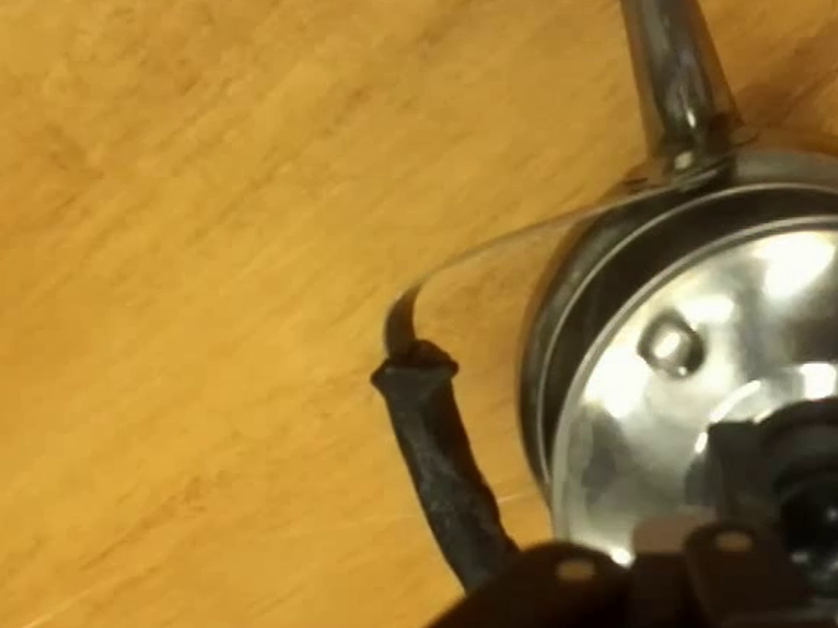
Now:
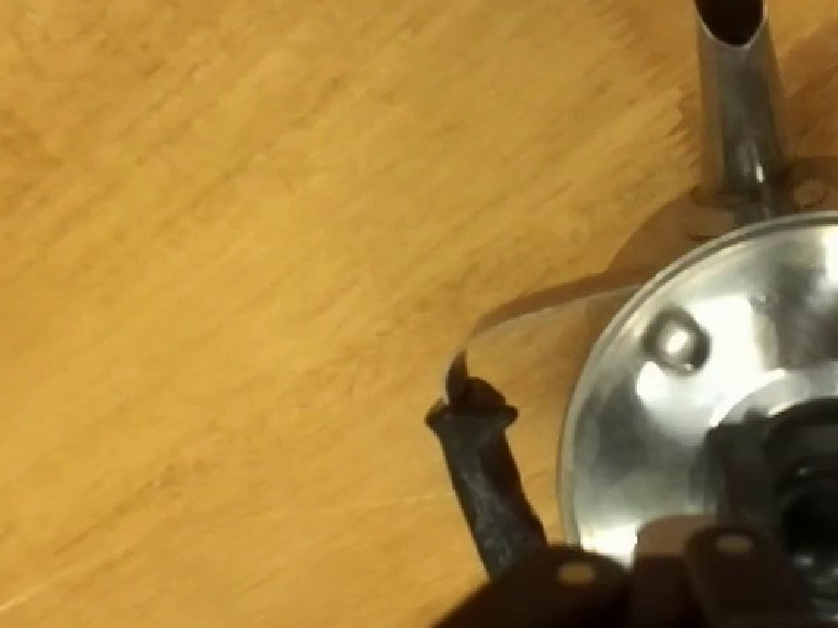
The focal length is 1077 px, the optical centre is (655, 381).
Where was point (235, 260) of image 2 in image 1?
[262, 269]
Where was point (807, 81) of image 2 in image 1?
[814, 80]
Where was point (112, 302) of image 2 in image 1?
[145, 312]
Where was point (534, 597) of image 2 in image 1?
on the gripper
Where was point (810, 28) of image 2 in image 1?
[814, 28]
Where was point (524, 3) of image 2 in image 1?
[537, 12]
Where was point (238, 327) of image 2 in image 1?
[263, 336]
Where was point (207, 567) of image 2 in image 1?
[228, 584]
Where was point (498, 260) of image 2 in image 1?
[513, 265]
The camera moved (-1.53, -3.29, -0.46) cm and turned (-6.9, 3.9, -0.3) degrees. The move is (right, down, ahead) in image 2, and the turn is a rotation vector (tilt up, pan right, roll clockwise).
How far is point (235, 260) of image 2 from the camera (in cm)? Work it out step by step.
Match in image 1: (262, 269)
Lens distortion: small
Corrected for the turn = (262, 269) rotated by (6.9, -3.9, 0.3) degrees = (168, 128)
Disparity in y = 128 - 260 = -132 px
Pixels from centre = 128 - 381 = -253 px
Depth = (focal length * move down - pixels from centre * move ahead) / disparity = (1077 * (-3.29) - (-253) * (-0.46)) / (-132) = (-3543.33 - 116.38) / (-132) = -3659.71 / (-132) = 27.7 cm
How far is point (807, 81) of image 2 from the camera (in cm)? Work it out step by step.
Match in image 1: (814, 80)
Lens distortion: small
Corrected for the turn = (814, 80) rotated by (6.9, -3.9, 0.3) degrees = (747, -62)
Disparity in y = -62 - 81 = -143 px
Pixels from centre = -62 - 381 = -443 px
Depth = (focal length * move down - pixels from centre * move ahead) / disparity = (1077 * (-3.29) - (-443) * (-0.46)) / (-143) = (-3543.33 - 203.78) / (-143) = -3747.11 / (-143) = 26.2 cm
